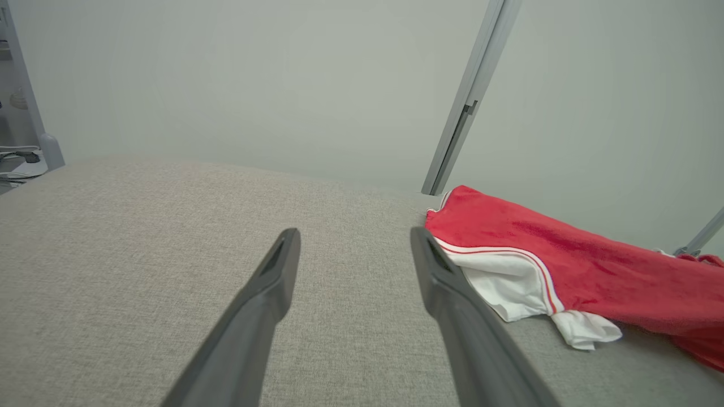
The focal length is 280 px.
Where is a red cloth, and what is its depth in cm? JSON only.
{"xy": [649, 290], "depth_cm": 23.7}
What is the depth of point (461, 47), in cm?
60.1
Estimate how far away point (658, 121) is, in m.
0.71
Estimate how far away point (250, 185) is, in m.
0.37
